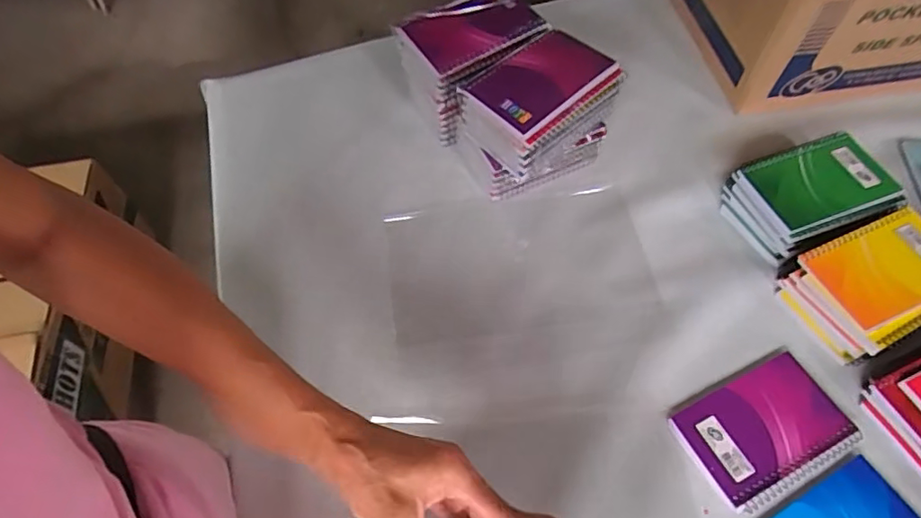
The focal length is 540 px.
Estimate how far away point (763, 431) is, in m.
0.448
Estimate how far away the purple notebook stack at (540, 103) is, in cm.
55.6
